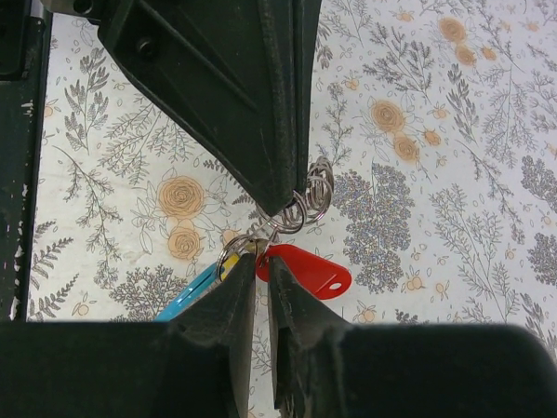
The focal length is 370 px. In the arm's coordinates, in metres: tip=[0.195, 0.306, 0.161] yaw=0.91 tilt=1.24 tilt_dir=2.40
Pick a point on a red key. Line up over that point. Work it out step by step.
Red key: at (326, 277)
Where the gripper would land: (222, 308)
Gap right in the image ≈ 0.033 m
Gap up in the image ≈ -0.002 m
Image right, in the arm's axes = (cos(yaw), sin(yaw)) = (cos(0.91), sin(0.91)) = (0.614, 0.790)
Image up, in the arm's axes = (-sin(yaw), cos(yaw)) = (-0.790, 0.614)
Move = gap right · image right + gap up · image up = 0.033 · (0.614, 0.790) + (-0.002) · (-0.790, 0.614) = (0.022, 0.025) m
Target = tip + move = (0.195, 0.306) + (0.022, 0.025) = (0.217, 0.331) m
Distance to move = √(0.022² + 0.025²) = 0.033 m
Lined up already (within 0.02 m)? 0.033 ≥ 0.02, so no
